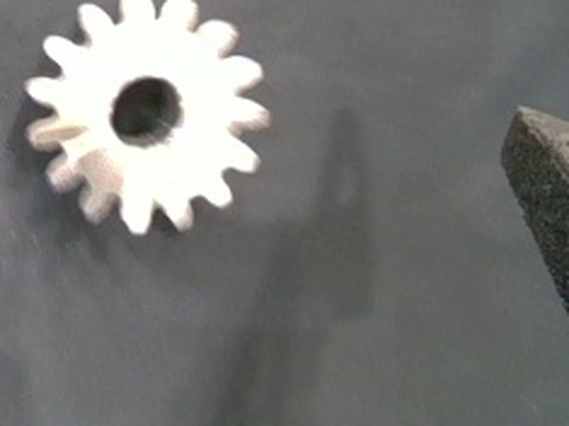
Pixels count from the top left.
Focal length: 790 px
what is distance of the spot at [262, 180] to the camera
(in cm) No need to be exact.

21 cm

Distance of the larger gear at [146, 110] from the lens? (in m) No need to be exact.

0.17 m

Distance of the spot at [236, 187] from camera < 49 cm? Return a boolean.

true

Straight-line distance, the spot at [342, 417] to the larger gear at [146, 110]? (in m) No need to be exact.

0.10 m

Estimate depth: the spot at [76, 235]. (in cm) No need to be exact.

19 cm

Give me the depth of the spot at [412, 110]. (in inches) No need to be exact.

8 in

